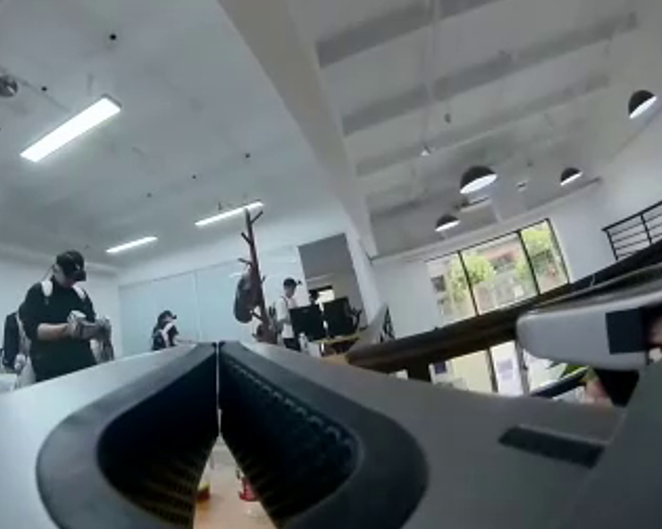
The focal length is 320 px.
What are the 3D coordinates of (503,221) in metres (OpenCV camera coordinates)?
(3.729, -0.785, 6.963)

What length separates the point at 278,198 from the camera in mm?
6099

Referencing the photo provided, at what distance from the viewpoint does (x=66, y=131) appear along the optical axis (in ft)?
5.903

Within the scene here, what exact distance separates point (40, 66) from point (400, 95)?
461.6cm

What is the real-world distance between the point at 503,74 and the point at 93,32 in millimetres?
5455

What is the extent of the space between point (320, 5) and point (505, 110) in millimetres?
4488

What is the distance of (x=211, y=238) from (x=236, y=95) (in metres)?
3.294

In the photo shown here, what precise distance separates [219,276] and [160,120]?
3.265 meters

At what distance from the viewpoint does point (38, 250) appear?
170.98 inches

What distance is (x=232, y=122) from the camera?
3793 mm

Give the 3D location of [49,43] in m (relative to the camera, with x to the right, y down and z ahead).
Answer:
(-2.330, -1.891, 1.569)

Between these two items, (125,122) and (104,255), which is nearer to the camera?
(125,122)

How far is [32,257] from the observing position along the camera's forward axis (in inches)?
171.08

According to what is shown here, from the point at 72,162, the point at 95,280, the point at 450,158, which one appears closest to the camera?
the point at 72,162

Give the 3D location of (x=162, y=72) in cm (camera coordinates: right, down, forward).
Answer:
(-161.6, -195.3, 251.7)

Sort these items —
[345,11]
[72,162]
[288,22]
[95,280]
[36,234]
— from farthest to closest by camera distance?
[95,280] > [36,234] > [72,162] > [345,11] > [288,22]

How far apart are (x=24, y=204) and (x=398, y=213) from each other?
300.52 inches

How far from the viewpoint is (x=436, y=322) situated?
7022 millimetres

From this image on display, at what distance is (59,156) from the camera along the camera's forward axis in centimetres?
306.7

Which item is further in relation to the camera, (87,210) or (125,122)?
(87,210)

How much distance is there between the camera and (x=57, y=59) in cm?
177.6

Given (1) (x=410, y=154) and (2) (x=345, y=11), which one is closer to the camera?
(2) (x=345, y=11)

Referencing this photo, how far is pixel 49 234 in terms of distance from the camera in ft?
14.982
